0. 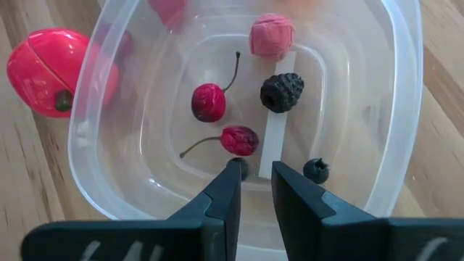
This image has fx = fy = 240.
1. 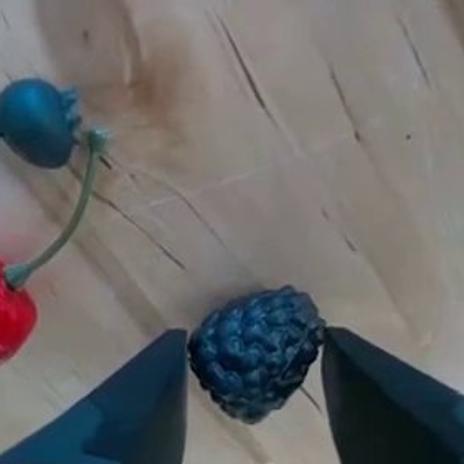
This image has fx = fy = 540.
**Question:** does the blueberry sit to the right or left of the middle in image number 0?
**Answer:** Right

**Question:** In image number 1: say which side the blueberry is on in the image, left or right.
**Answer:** Left

